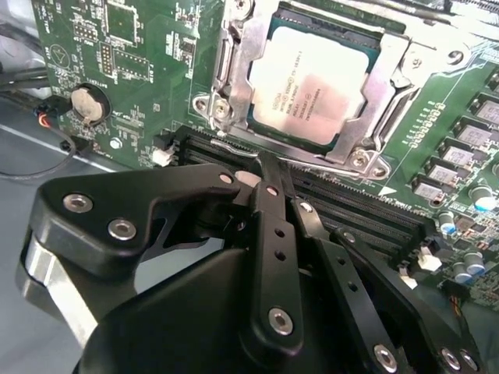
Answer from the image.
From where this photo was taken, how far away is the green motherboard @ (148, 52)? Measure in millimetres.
About 150 millimetres from the camera.
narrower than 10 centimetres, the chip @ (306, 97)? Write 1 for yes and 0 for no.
1
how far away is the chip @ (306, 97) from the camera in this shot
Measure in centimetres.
About 13.2 centimetres from the camera.
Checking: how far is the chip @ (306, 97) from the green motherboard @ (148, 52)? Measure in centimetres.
Just about 8.1 centimetres.
